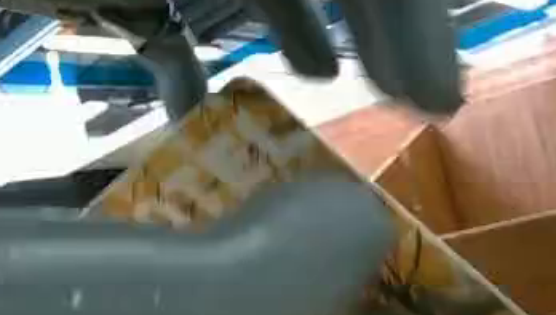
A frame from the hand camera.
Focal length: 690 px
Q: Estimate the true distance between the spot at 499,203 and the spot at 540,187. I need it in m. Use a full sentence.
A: The Euclidean distance from the spot at 499,203 to the spot at 540,187 measures 0.016 meters.
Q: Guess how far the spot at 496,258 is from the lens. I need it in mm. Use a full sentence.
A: Along the camera's viewing axis, the spot at 496,258 is 142 millimeters out.
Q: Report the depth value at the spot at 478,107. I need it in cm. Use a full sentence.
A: The range from the camera to the spot at 478,107 is 24.4 centimeters.
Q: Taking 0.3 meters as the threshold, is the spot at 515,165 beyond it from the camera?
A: no
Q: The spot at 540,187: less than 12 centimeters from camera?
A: no
